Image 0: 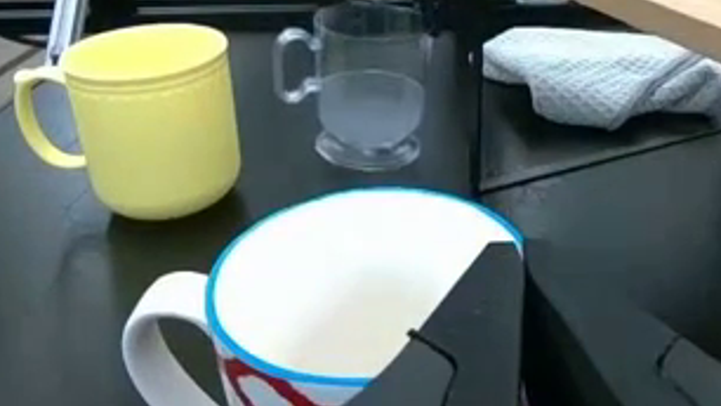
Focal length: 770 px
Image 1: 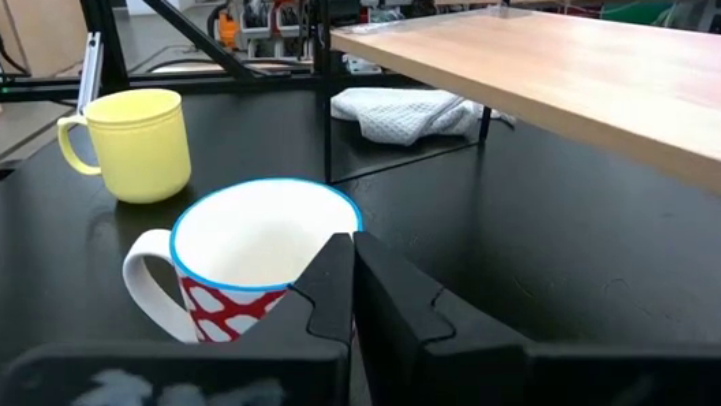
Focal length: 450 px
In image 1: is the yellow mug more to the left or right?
left
